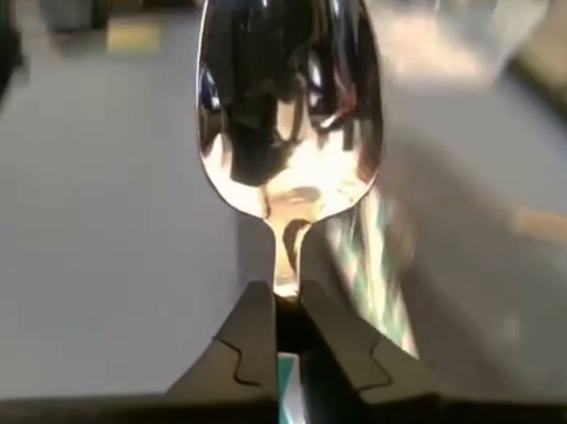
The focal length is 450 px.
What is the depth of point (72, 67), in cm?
45.2
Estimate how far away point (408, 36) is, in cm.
44.4
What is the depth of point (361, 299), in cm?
26.5
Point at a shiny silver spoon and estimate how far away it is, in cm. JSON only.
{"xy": [287, 99], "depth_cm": 11.4}
